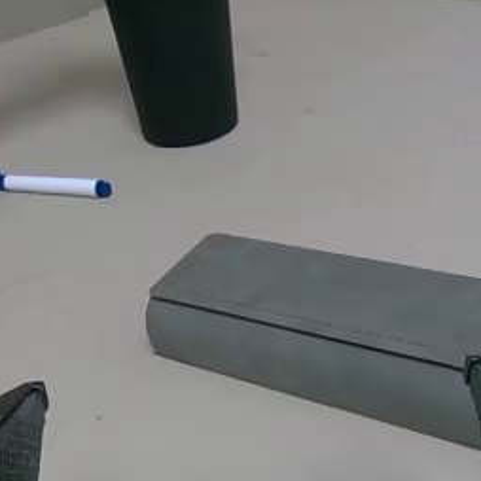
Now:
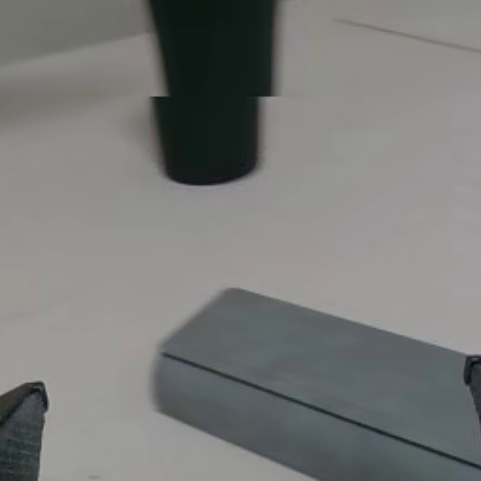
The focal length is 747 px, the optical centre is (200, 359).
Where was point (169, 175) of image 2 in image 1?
[149, 140]
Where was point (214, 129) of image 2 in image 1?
[188, 90]
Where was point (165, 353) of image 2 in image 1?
[156, 297]
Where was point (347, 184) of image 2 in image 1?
[321, 131]
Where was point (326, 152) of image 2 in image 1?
[299, 103]
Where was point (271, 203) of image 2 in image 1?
[249, 156]
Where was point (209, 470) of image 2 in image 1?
[207, 401]
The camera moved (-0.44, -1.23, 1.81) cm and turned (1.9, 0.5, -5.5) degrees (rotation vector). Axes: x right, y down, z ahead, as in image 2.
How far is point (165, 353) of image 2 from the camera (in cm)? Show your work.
Same point in image 1: (156, 297)
Lens distortion: small
Corrected for the turn = (156, 297) rotated by (-1.9, -0.5, 5.5) degrees = (155, 318)
Parallax in y = 318 - 353 = -35 px
Pixels from centre = 318 - 359 = -41 px
Depth = (focal length * move down - pixels from centre * move ahead) / parallax = (747 * (-1.23) - (-41) * 1.81) / (-35) = (-918.81 - (-74.21)) / (-35) = -844.6 / (-35) = 24.1 cm
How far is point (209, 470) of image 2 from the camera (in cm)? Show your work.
Same point in image 1: (207, 401)
Lens distortion: small
Corrected for the turn = (207, 401) rotated by (-1.9, -0.5, 5.5) degrees = (195, 426)
Parallax in y = 426 - 470 = -44 px
Pixels from centre = 426 - 359 = 67 px
Depth = (focal length * move down - pixels from centre * move ahead) / parallax = (747 * (-1.23) - 67 * 1.81) / (-44) = (-918.81 - 121.27) / (-44) = -1040.08 / (-44) = 23.6 cm
